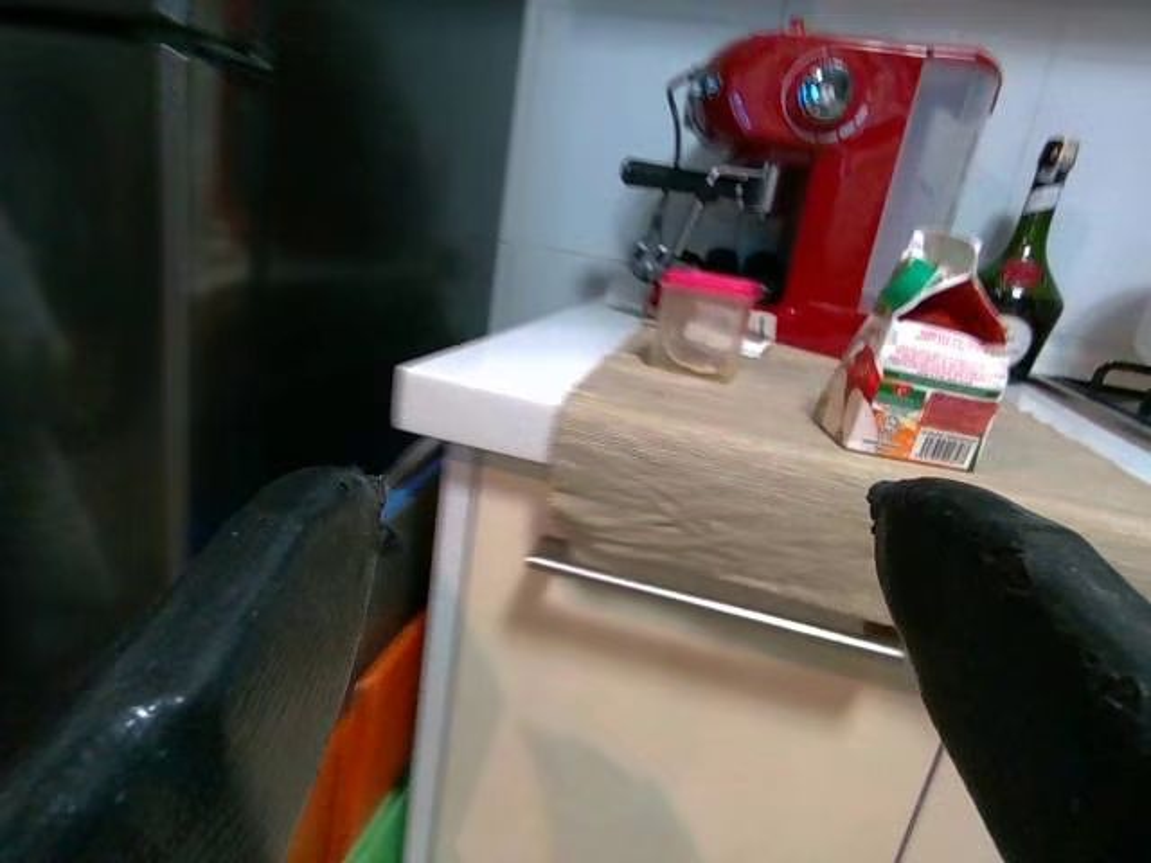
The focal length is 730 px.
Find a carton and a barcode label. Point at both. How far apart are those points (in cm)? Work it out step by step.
Carton: pixel (912, 394), depth ≈ 35.8 cm
Barcode label: pixel (941, 448), depth ≈ 36.7 cm
Offset across the image ≈ 3.3 cm
Depth offset = 36.7 − 35.8 = 0.9 cm
Distance = √(offset across the image² + depth offset²) = √(3.3² + 0.9²) = 3.4 cm
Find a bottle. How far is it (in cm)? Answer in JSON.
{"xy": [1020, 283], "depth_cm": 72.2}
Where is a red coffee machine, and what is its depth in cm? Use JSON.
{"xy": [846, 139], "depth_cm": 62.7}
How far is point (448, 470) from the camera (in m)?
0.417
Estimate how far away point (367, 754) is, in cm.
46.4
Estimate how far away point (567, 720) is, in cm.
44.7
